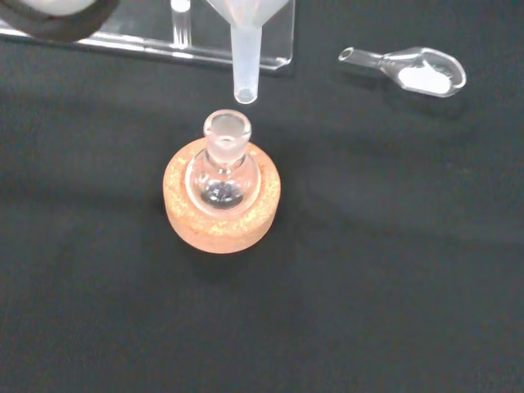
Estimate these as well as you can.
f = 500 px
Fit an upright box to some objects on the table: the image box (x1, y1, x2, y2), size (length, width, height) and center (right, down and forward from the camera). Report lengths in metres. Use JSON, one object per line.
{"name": "glass weighing funnel", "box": [338, 47, 467, 97], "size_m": [0.106, 0.032, 0.020], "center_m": [0.119, -0.108, 0.424]}

